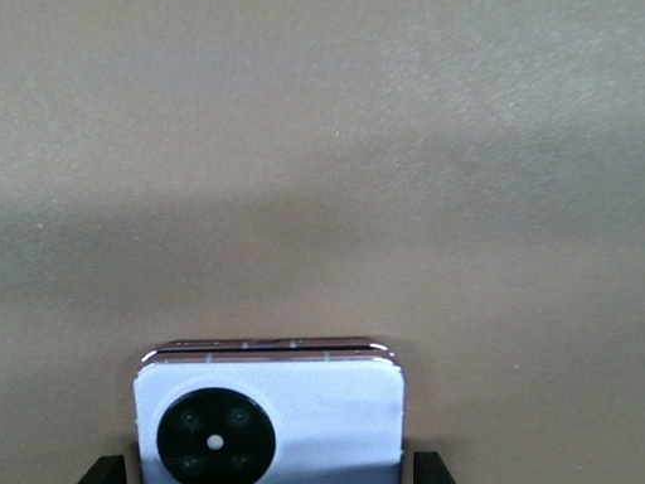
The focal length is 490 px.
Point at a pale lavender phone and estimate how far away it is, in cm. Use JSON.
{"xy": [271, 445], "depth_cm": 13.3}
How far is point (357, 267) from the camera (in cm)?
13.5
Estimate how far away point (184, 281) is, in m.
0.135
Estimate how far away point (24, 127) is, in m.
0.126
